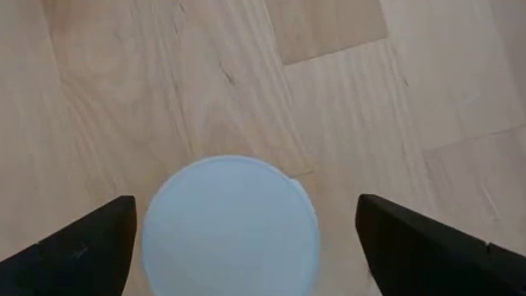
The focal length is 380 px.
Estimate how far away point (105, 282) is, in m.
0.08
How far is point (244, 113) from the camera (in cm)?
16.1
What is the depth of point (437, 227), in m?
0.08
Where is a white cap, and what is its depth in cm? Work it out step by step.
Position in the image: (232, 235)
Edges: (142, 247), (318, 247)
Size in pixels = 318 - 142 = 176 px
Physical size ~ 4.3 cm
Depth = focal length * physical size / size in pixels = 380 * 4.3 / 176 = 9.3 cm
